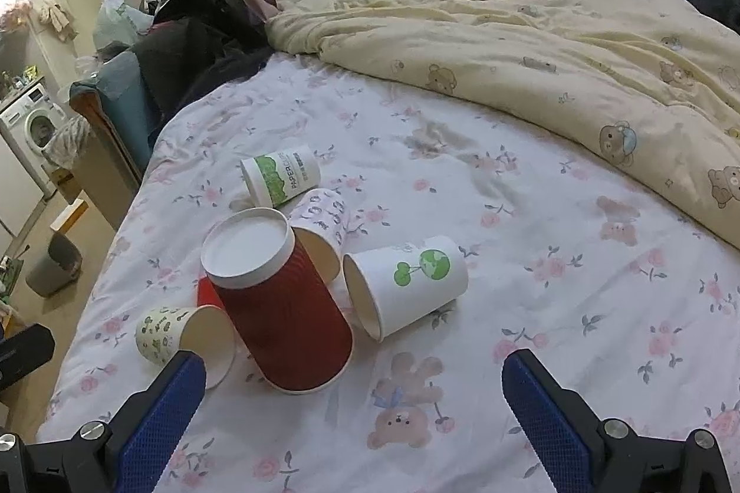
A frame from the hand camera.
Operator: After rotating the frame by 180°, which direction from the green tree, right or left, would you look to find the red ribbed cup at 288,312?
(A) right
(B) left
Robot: (A) right
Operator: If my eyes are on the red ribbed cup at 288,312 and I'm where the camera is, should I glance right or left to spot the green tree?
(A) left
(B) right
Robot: (B) right
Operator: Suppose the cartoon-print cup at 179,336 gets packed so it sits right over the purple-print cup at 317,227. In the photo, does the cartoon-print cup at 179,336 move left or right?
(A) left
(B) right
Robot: (B) right
